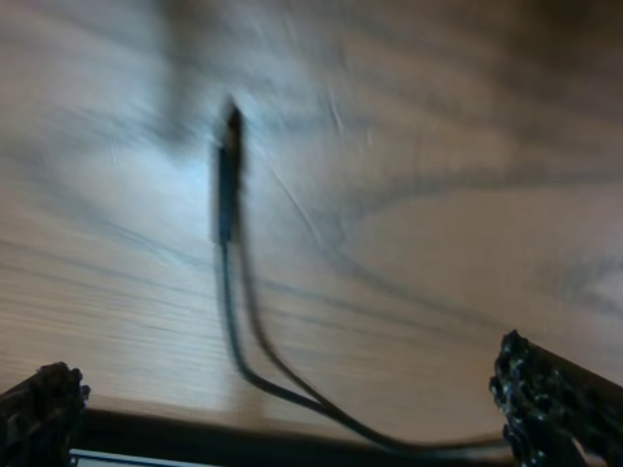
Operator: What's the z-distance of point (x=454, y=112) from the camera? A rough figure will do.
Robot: 0.12 metres
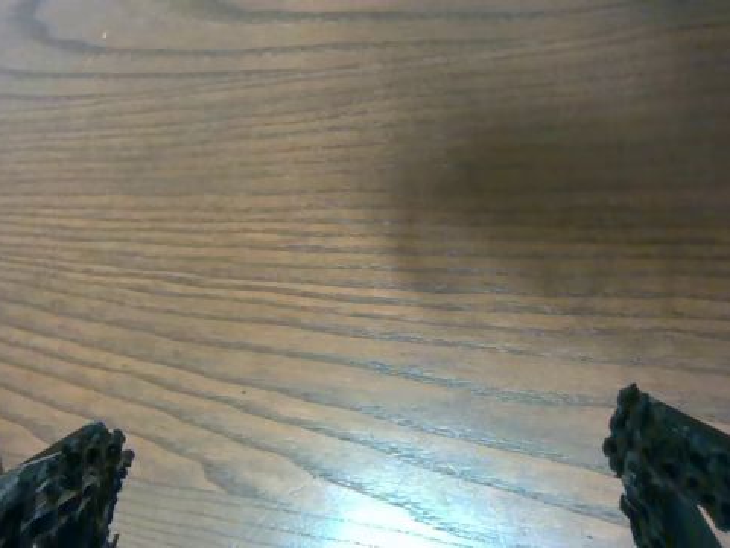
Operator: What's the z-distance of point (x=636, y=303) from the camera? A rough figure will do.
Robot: 0.17 metres
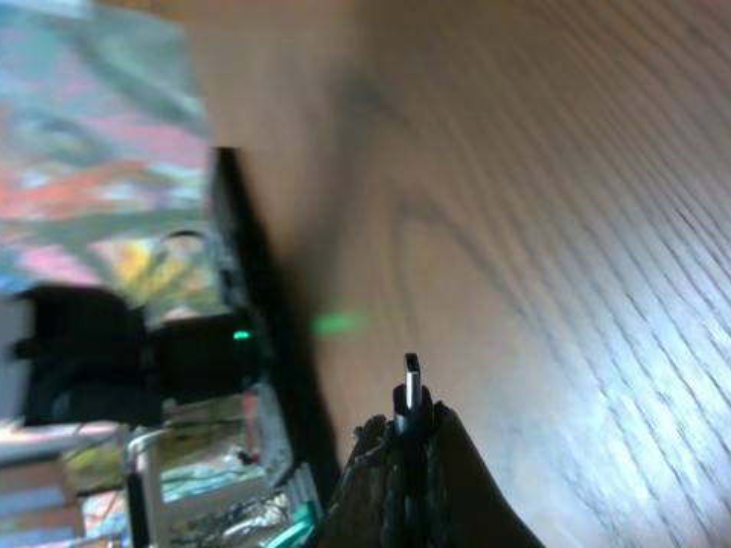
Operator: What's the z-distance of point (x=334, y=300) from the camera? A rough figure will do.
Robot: 0.31 metres
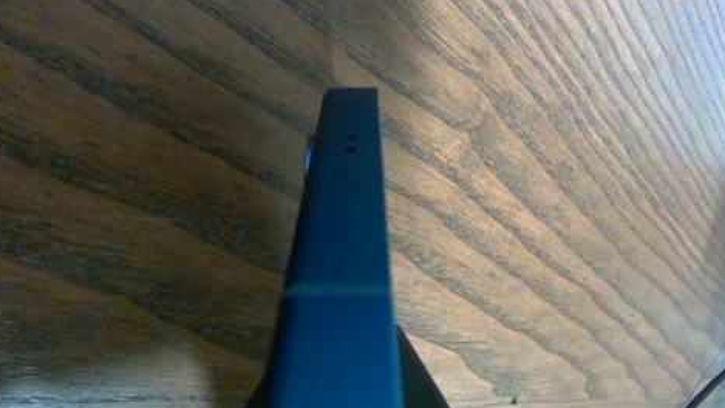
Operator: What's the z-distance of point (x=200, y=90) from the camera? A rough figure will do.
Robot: 0.08 metres
